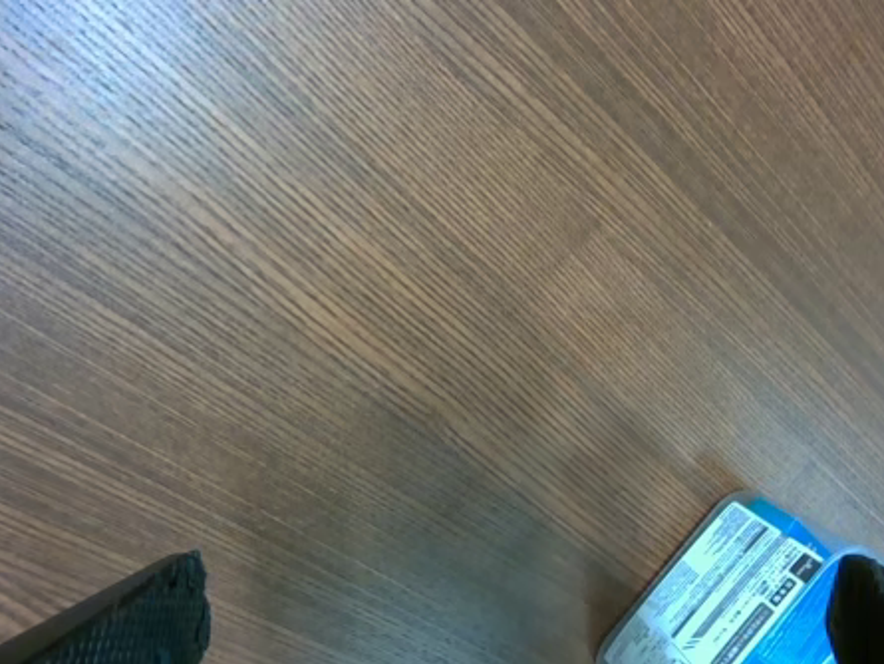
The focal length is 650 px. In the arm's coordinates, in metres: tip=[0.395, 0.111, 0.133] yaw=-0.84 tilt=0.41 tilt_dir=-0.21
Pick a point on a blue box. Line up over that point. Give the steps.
Blue box: pixel (730, 605)
Going straight down, the gripper lands at: (383, 370)
Error right in the picture ~ 0.134 m
Error up in the picture ~ -0.104 m
Picture right, in the arm's axes = (cos(yaw), sin(yaw)) = (cos(-0.84), sin(-0.84)) = (0.667, -0.745)
Picture up, in the arm's axes = (-sin(yaw), cos(yaw)) = (0.745, 0.667)
Move = error right * picture right + error up * picture up = 0.134 * (0.667, -0.745) + (-0.104) * (0.745, 0.667) = (0.012, -0.169) m
Goal = tip + move = (0.395, 0.111) + (0.012, -0.169) = (0.407, -0.058) m
Distance to move = sqrt(0.012**2 + (-0.169)**2) = 0.169 m
Already lined up (within 0.02 m)? 0.169 >= 0.02, so no
